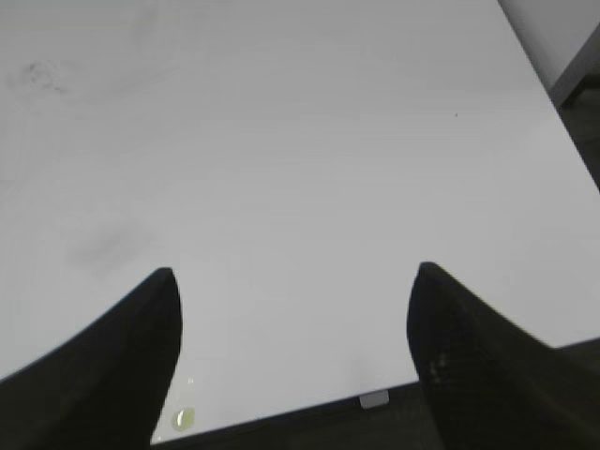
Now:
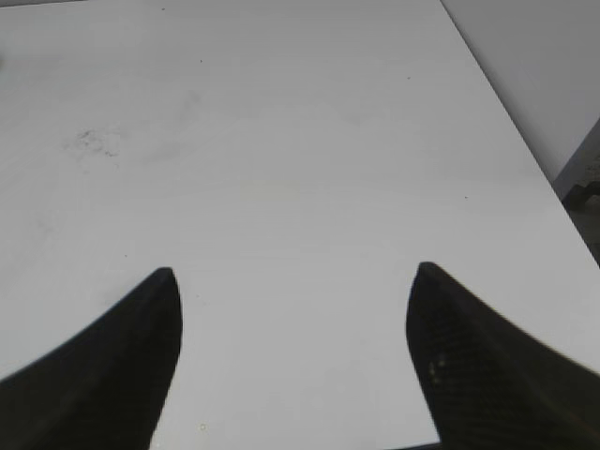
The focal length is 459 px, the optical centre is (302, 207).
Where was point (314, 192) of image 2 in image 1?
[292, 122]
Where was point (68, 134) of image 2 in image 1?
[12, 69]
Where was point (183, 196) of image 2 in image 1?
[147, 135]
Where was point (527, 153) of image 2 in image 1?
[525, 61]
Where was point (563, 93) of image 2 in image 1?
out of view
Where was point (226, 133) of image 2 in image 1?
[189, 57]
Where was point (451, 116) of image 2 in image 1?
[442, 22]
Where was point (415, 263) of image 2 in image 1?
[403, 195]
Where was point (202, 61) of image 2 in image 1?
out of view
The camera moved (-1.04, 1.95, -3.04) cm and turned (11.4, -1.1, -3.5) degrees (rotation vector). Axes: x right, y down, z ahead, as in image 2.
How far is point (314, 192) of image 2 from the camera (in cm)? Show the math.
In image 1: (292, 122)
Lens distortion: small
With the camera's turn undone = (292, 122) rotated by (-11.4, 1.1, 3.5) degrees = (303, 214)
Disparity in y = 214 − 192 = 22 px
Pixels from centre = 214 − 207 = 7 px
Depth = (focal length × move down − pixels from centre × move ahead) ÷ disparity = (459 × 1.95 − 7 × (-3.04)) ÷ 22 = (895.05 − (-21.28)) ÷ 22 = 916.33 ÷ 22 = 41.7 cm
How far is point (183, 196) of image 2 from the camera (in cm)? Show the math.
In image 1: (147, 135)
Lens distortion: small
With the camera's turn undone = (147, 135) rotated by (-11.4, 1.1, 3.5) degrees = (161, 218)
Disparity in x = 161 − 183 = -22 px
Pixels from centre = 161 − 302 = -141 px
Depth = (focal length × move right − pixels from centre × move ahead) ÷ disparity = (459 × (-1.04) − (-141) × (-3.04)) ÷ (-22) = (-477.36 − 428.64) ÷ (-22) = -906 ÷ (-22) = 41.2 cm
